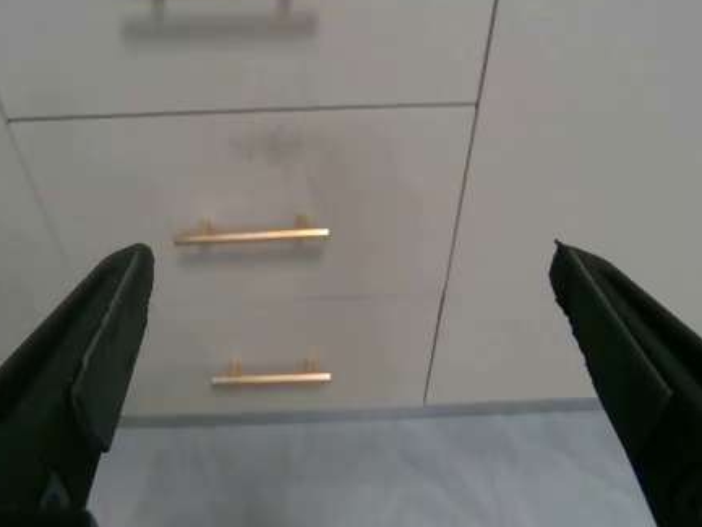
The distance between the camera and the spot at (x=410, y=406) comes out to 0.777 m.
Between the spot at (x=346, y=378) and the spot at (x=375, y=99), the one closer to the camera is the spot at (x=375, y=99).
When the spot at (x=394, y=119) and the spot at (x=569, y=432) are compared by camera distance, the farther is the spot at (x=569, y=432).
